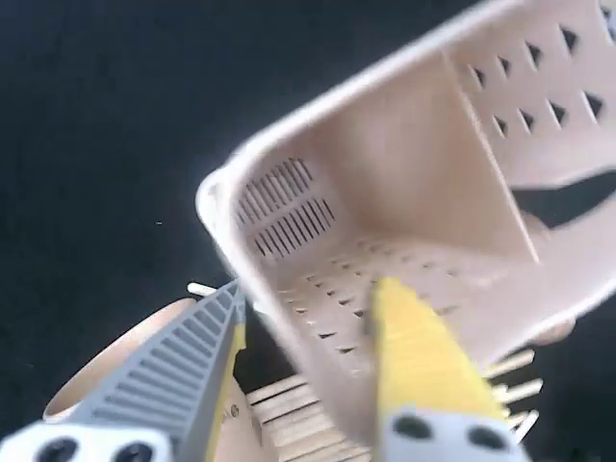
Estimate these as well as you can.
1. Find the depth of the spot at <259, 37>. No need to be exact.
25cm
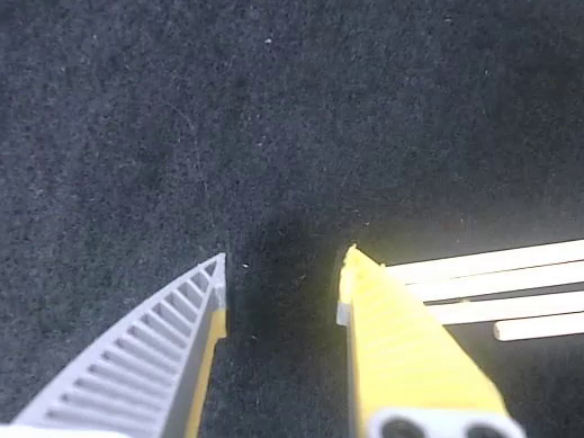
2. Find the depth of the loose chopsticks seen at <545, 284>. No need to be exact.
15cm
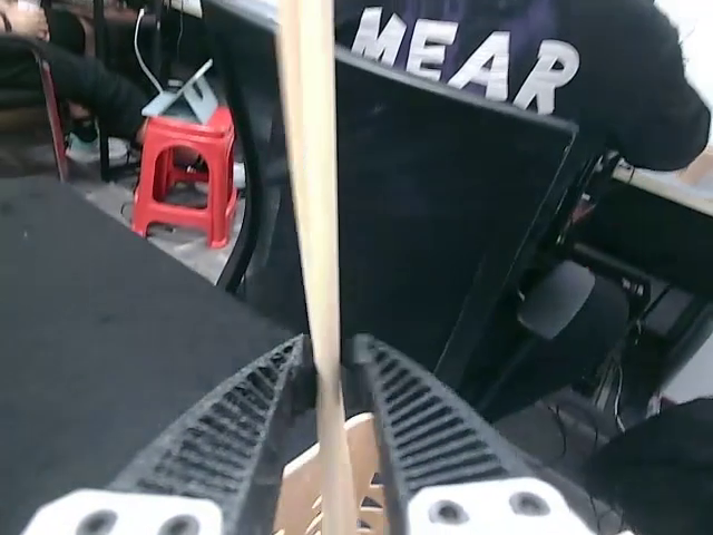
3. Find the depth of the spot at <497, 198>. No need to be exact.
51cm
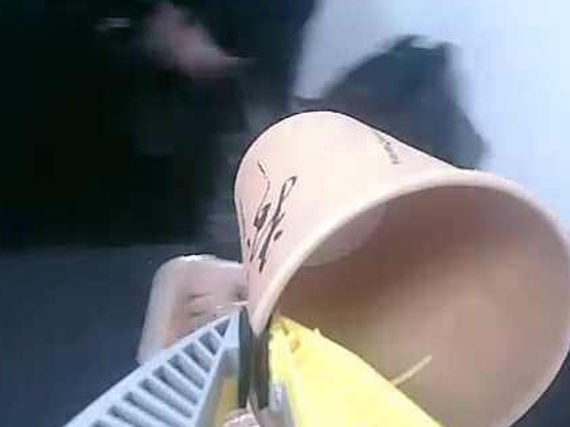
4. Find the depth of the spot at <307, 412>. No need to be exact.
10cm
